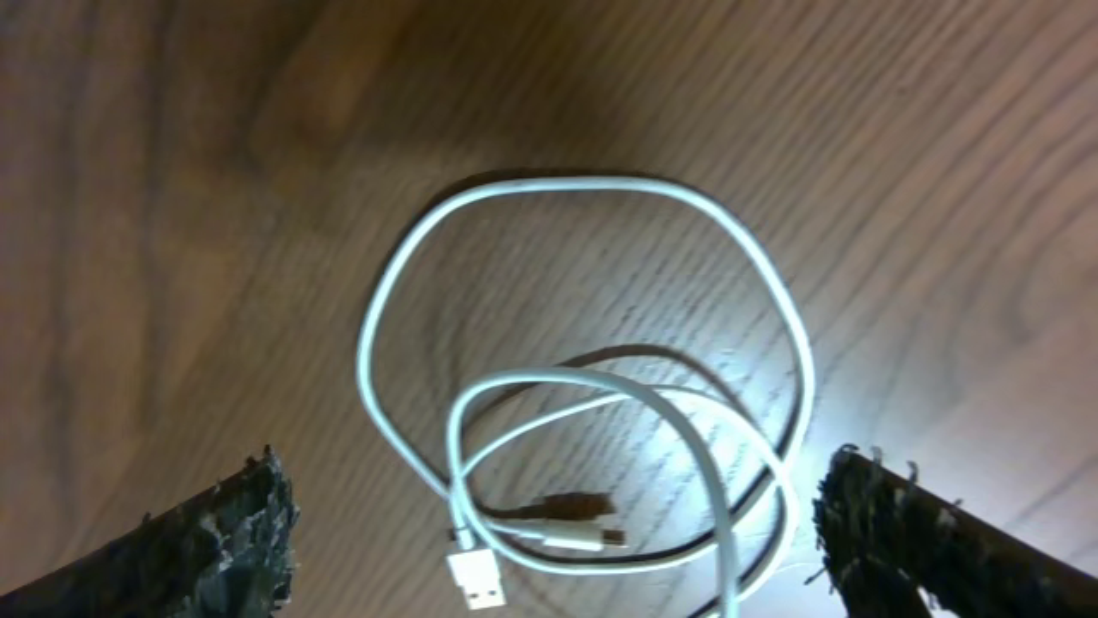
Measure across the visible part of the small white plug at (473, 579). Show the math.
Real span ≈ 1.4 cm
Opposite edges: (457, 583), (499, 575)
Span in pixels = √((499 - 457)² + (583 - 575)²) = 43 px
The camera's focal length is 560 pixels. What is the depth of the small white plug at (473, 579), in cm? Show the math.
Distance from the camera = focal length · real span / span in pixels = 560 · 1.4 / 43 = 18.2 cm
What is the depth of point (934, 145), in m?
0.133
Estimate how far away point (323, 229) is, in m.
0.138
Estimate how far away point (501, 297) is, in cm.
14.4
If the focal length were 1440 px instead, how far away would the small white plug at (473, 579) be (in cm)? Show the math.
Distance from the camera = focal length · real span / span in pixels = 1440 · 1.4 / 43 = 46.9 cm
